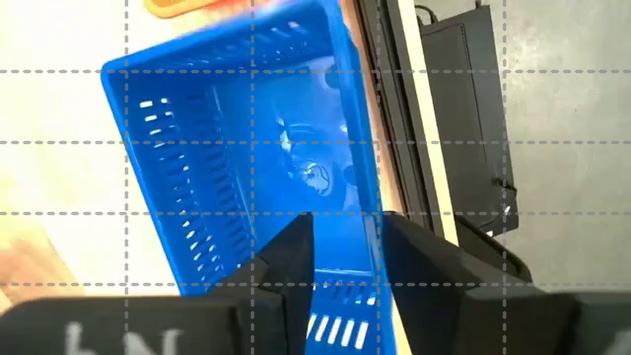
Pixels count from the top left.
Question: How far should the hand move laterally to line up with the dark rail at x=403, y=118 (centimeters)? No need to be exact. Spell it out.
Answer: right: five centimetres

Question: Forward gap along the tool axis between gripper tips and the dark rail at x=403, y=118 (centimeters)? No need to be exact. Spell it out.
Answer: eleven centimetres

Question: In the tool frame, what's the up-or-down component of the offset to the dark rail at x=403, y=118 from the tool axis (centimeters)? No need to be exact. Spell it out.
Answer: up: two centimetres

